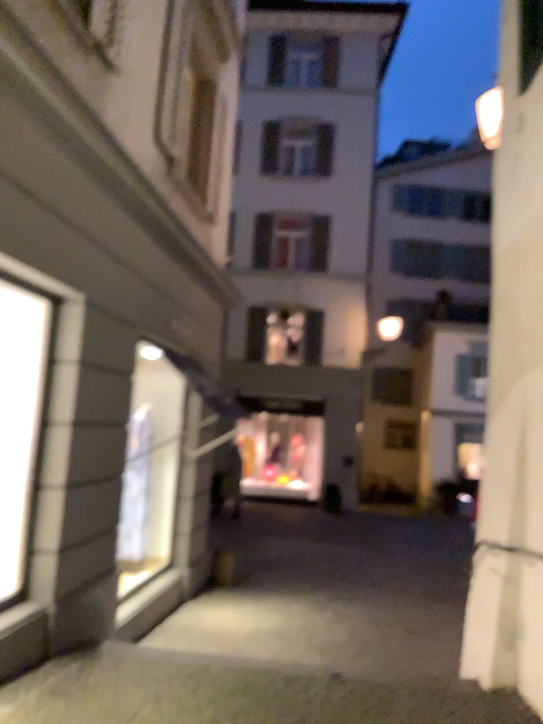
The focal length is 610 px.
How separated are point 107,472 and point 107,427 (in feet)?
1.06

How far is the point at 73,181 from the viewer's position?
144 inches

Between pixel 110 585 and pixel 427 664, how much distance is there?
7.32 ft

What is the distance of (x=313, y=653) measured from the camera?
160 inches

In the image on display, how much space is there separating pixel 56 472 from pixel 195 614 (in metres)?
1.72

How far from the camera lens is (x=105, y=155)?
12.9 feet

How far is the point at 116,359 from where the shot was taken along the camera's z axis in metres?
4.52

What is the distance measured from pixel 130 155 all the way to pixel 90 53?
0.81 metres

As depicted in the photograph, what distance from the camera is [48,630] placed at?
3787 mm

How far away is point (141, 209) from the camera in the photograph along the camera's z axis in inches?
187

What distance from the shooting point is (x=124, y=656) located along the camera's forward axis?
3.78 metres

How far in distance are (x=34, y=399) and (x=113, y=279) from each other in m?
0.99

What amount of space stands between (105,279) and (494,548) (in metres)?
3.24

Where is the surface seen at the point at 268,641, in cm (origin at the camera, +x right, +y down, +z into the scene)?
(-1, 196, 419)

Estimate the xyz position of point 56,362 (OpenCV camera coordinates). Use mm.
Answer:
(-1408, 52, 4039)

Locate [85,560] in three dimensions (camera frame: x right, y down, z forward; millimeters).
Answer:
(-1258, 1395, 4160)

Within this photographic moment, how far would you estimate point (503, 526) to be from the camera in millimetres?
4160

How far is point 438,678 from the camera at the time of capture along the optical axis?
3.83 meters
